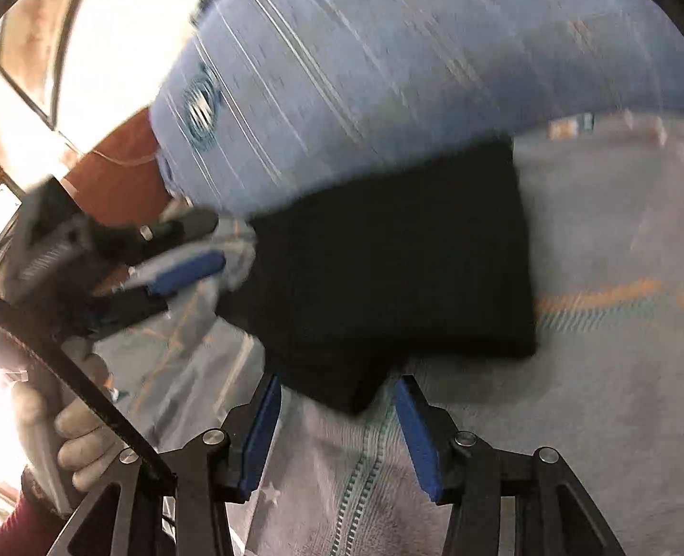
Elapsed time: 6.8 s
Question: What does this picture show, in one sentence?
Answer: It shows grippers with blue pads around a piece of black fabric on a patterned cloth, in front of a blue striped cushion-like object.

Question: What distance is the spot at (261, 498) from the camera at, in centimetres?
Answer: 15.6

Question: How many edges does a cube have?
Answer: A cube has 12 edges.

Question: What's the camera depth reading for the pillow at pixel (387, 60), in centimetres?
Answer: 26.5

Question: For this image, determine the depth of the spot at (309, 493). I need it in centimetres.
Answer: 14.0

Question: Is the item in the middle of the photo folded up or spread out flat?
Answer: Folded up

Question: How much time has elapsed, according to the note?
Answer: The elapsed time is 6.8 seconds.

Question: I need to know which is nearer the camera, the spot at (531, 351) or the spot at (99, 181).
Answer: spot at (531, 351)

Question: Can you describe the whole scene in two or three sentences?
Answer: A piece of black fabric lies folded on a greyish patterned cloth, with a large blue striped cushion-like object behind it. Two dark gripper fingers with blue pads reach in from the bottom edge. At the left, a gloved hand is beside another dark gripper with a blue pad.

